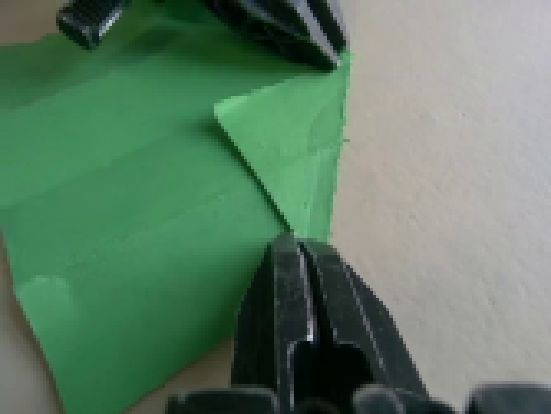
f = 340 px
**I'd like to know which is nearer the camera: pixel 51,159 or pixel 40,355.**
pixel 40,355

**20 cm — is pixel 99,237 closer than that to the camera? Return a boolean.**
true

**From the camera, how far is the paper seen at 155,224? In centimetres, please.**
10.9 cm

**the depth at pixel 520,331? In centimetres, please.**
9.2 cm

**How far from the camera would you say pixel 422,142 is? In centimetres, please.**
12.2 cm

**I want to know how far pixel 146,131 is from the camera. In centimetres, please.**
12.8 cm

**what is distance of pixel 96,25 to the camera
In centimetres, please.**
12.3 cm

